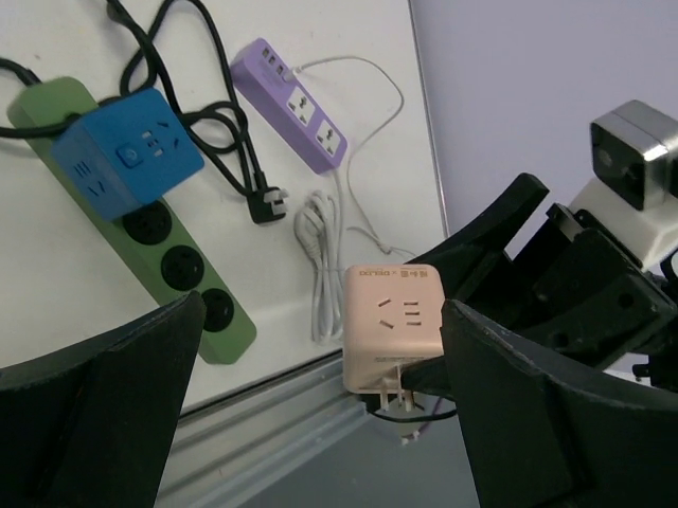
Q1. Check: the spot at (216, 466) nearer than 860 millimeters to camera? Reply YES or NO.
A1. YES

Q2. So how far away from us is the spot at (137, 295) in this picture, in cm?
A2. approx. 33.0 centimeters

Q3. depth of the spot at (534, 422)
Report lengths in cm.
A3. approx. 7.9 centimeters

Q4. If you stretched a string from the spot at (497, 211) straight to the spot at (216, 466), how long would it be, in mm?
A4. approx. 315 millimeters

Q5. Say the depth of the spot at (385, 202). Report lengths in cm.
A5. approx. 61.7 centimeters

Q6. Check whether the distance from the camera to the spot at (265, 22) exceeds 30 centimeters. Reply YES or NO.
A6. YES

